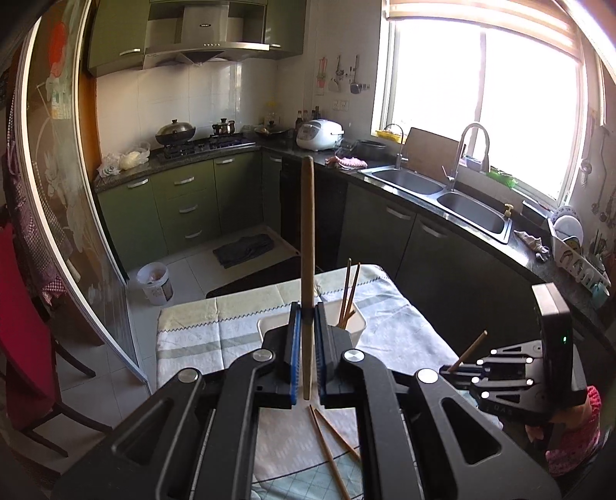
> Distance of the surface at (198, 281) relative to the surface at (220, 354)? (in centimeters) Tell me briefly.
The segment joining the surface at (220, 354) and the surface at (198, 281) has a length of 131.5cm.
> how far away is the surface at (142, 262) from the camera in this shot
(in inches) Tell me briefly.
From where the picture was taken, the surface at (142, 262) is about 59.6in away.
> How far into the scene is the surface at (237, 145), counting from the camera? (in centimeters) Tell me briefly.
The range from the camera to the surface at (237, 145) is 160.9cm.
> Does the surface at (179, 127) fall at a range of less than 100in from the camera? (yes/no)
Yes
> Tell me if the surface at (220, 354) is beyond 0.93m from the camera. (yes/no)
No
